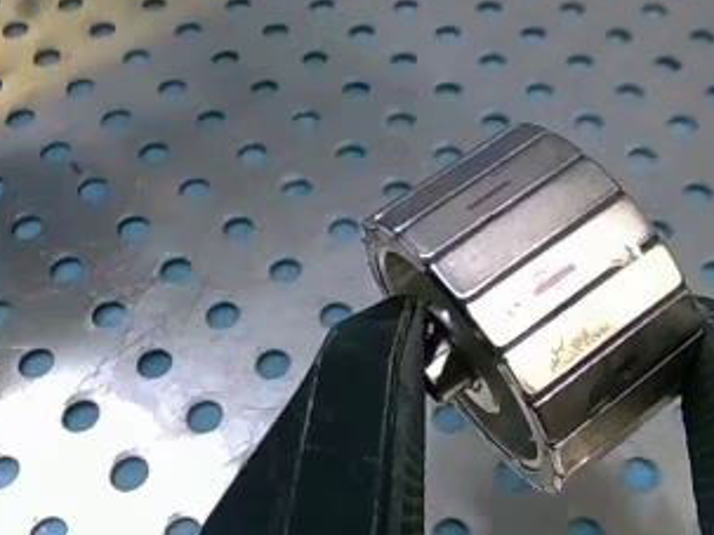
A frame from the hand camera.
Query: Which is closer to the camera if you compare the point at 144,326 and the point at 432,74?
Result: the point at 144,326
Query: Not the pixel distance, the real one: how far is the point at 453,286 from the point at 144,326 in centimeters?
Result: 9.4 cm
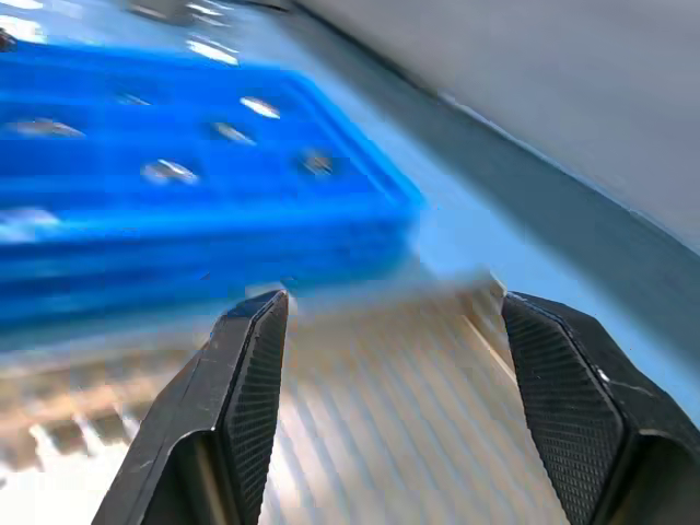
Query: Which is closer to the camera if you compare the point at 187,409 and the point at 115,287?
Result: the point at 187,409
Query: Not the pixel distance, the real one: how far is the point at 467,374 from the point at 433,158 in centimeters?
Result: 31.1 cm
